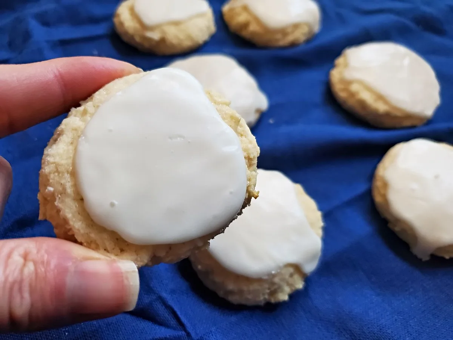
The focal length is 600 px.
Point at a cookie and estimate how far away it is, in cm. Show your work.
Location: (148, 169)
Endpoints: (40, 200), (253, 136)
Size in pixels = √((253 - 40)² + (200 - 136)²) = 222 px
True size ≈ 5.5 cm
Depth = focal length × true size / size in pixels = 600 × 5.5 / 222 = 14.9 cm
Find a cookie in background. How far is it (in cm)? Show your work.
Location: (385, 85)
Endpoints: (333, 68), (439, 102)
Size in pixels = √((439 - 333)² + (102 - 68)²) = 111 px
True size ≈ 4.9 cm
Depth = focal length × true size / size in pixels = 600 × 4.9 / 111 = 26.5 cm
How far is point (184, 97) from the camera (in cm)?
15.2
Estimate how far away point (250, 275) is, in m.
0.197
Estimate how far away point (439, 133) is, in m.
0.261
